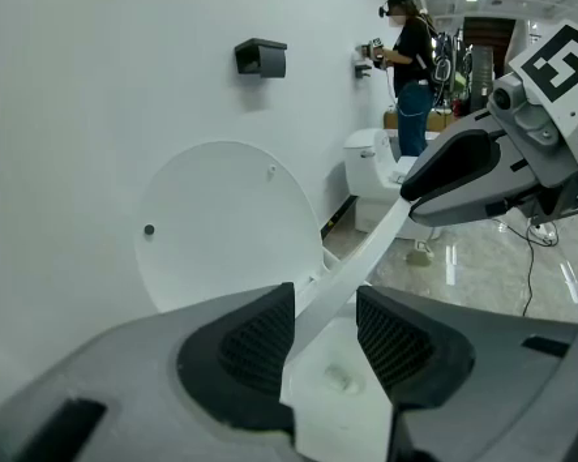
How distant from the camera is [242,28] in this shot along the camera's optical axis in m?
0.482

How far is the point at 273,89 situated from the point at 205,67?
0.311m

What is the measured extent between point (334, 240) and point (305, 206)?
0.924m

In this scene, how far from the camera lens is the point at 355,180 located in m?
1.086

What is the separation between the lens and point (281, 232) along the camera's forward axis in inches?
17.81

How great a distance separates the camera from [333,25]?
80.5cm

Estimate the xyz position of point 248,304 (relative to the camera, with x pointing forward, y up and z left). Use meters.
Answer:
(0.081, -0.030, 0.017)

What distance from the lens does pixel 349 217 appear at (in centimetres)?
150.1

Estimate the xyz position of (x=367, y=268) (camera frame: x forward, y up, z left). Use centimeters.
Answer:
(12.1, -2.5, -4.9)

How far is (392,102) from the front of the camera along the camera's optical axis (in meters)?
2.122

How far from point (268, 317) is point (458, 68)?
1755 mm

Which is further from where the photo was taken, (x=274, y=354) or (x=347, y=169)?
(x=347, y=169)

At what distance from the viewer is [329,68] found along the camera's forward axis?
913 mm

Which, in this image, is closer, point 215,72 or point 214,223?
point 214,223

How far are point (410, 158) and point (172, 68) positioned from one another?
1277 millimetres

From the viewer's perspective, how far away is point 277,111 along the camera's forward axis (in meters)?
0.752

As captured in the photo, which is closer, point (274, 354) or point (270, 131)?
point (274, 354)
